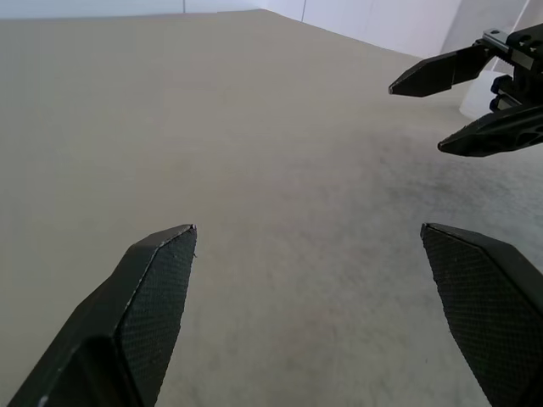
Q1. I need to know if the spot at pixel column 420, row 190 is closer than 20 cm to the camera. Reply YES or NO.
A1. NO.

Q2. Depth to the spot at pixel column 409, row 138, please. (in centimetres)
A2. 31.4 cm.

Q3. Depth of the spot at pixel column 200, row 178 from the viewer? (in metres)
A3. 0.226 m.

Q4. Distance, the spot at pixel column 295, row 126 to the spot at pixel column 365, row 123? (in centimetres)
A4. 7.4 cm.

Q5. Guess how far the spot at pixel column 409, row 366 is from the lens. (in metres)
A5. 0.144 m.

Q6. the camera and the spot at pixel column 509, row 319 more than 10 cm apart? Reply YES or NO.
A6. NO.

